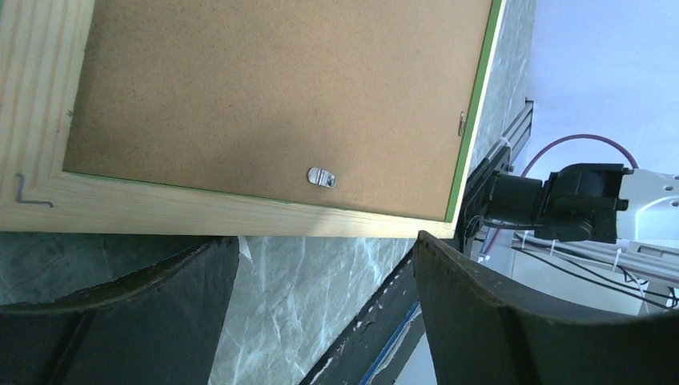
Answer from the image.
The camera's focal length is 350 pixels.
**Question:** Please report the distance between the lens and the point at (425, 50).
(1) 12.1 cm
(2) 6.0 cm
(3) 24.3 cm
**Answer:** 3

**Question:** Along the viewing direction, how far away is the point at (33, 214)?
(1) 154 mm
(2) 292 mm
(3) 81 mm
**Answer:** 3

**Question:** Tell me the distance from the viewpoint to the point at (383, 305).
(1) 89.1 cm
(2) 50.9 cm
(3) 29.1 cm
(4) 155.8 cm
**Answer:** 3

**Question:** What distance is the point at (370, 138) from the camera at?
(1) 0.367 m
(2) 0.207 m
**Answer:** 2

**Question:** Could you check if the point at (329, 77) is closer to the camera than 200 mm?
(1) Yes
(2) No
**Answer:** 1

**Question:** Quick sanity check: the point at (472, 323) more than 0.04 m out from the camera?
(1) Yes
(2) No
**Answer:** 1

